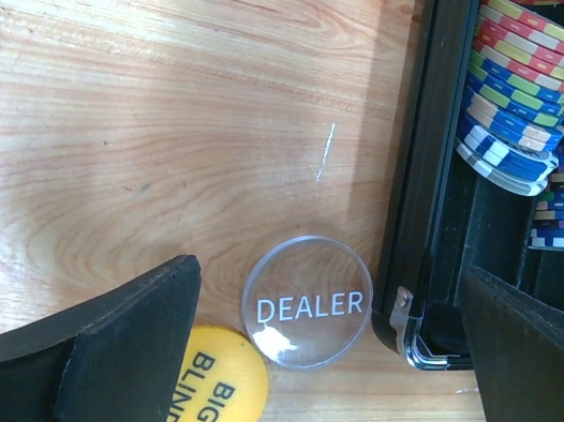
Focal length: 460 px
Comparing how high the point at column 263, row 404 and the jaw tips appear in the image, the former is lower.
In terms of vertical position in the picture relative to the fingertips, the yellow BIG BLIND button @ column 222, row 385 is further down.
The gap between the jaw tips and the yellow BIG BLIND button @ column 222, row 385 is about 5.6 cm.
